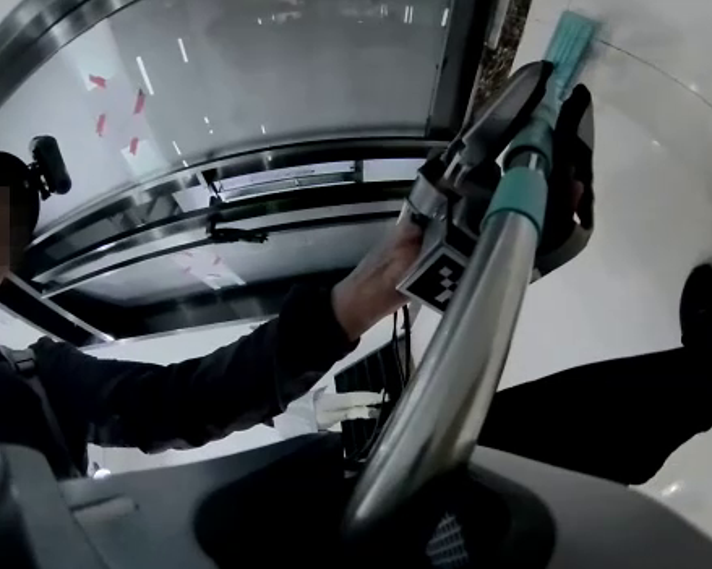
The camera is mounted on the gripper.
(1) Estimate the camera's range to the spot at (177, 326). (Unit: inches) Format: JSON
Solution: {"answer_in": 65.7}
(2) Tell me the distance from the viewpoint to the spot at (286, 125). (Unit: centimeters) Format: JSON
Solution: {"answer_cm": 88.9}
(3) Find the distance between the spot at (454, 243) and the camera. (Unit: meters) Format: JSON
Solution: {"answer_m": 0.194}
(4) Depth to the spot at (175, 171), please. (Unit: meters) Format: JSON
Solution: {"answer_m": 0.899}
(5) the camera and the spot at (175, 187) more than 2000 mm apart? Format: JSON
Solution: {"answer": false}
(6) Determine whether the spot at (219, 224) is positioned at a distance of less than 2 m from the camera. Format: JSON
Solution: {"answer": true}
